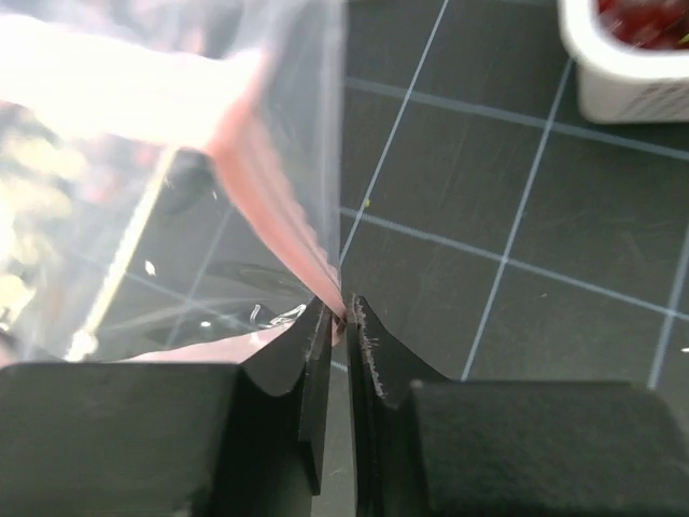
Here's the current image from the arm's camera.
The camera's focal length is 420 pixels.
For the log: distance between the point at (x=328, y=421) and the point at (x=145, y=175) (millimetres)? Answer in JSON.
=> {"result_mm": 255}
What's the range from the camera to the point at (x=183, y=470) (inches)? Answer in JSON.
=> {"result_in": 1.2}
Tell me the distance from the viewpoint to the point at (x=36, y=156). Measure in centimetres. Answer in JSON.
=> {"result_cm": 38.9}
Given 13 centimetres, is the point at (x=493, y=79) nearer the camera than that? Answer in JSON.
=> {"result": false}
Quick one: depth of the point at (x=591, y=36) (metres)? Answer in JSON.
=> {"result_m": 0.206}
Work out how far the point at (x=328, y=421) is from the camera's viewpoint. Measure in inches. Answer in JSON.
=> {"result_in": 11.2}
